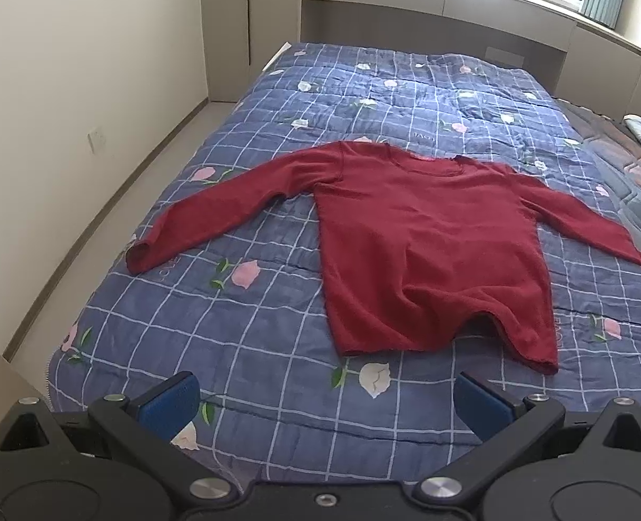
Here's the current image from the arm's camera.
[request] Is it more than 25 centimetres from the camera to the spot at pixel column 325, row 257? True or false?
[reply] True
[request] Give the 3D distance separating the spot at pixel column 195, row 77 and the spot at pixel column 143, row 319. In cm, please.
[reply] 187.6 centimetres
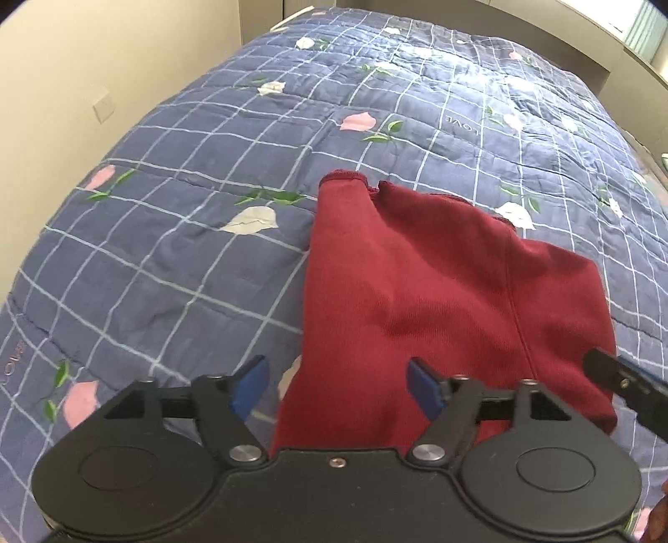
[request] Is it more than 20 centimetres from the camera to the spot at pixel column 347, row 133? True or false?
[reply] True
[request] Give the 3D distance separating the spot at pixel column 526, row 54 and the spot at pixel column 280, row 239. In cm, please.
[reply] 97.4 centimetres
